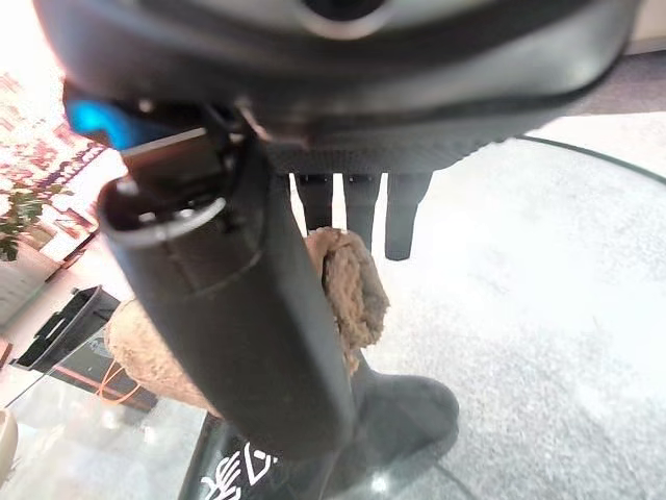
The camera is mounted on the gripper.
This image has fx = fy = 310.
Seen from the camera, the point at <266, 429> lies at a depth of 9 cm.
A straight line from the point at <520, 292> to the point at <88, 320> would be 95 cm long.
Seen from the camera, the point at <535, 348> lies at a depth of 43 cm.
Seen from the camera, the point at <446, 148> lies at a depth of 6 cm.
From the lens, the point at <520, 292> is about 51 cm away.
The camera's distance to the point at <659, 292> comes out to 41 cm.
Out of the point at <163, 284> and the point at <88, 320>, closest to the camera is the point at <163, 284>.
